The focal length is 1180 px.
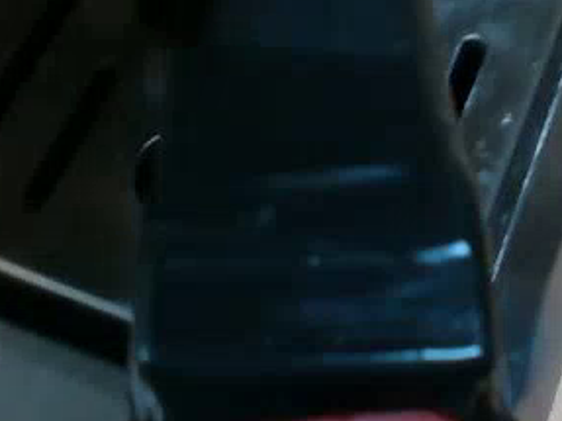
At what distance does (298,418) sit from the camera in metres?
0.081

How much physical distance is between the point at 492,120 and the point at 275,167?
142 millimetres

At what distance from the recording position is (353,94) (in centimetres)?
9.2

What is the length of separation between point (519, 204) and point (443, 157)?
130mm

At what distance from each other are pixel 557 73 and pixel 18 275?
4.25 inches

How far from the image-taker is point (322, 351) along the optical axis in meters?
0.080

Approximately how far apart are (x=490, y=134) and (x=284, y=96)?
0.448 ft

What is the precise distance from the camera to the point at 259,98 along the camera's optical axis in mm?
91

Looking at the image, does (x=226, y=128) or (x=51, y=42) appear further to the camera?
(x=51, y=42)

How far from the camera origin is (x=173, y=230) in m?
0.084

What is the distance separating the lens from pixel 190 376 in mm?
80

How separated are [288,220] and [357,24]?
0.020 meters

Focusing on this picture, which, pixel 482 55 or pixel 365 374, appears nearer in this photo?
pixel 365 374

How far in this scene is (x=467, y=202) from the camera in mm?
86

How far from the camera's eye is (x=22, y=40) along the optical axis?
9.12 inches

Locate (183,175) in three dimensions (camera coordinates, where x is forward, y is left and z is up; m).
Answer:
(0.087, 0.007, 0.003)

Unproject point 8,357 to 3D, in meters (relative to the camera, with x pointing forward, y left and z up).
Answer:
(0.202, 0.046, -0.025)

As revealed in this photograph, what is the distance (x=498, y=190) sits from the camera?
0.216m

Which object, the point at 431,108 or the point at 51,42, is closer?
the point at 431,108

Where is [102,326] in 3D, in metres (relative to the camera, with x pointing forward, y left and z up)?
(0.204, 0.031, -0.020)
